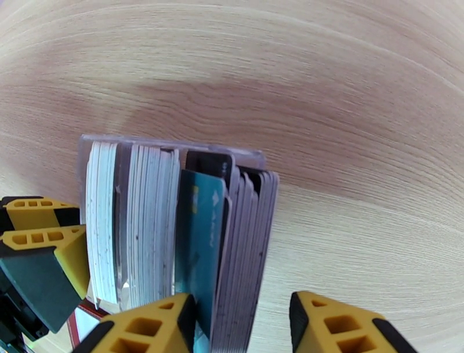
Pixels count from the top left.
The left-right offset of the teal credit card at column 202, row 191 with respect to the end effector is 0.6 inches left.
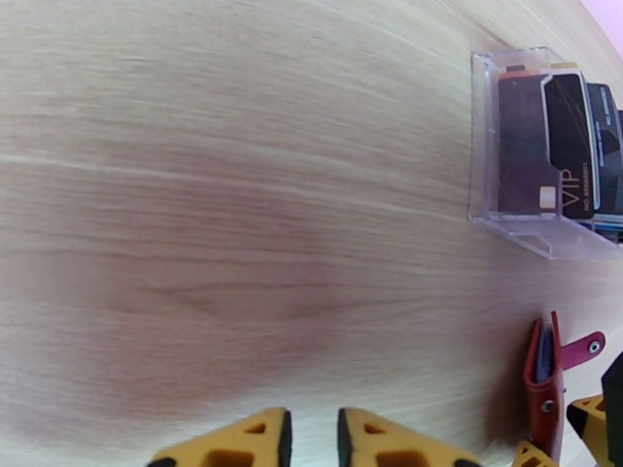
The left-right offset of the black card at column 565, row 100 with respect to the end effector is 5.4 inches right.
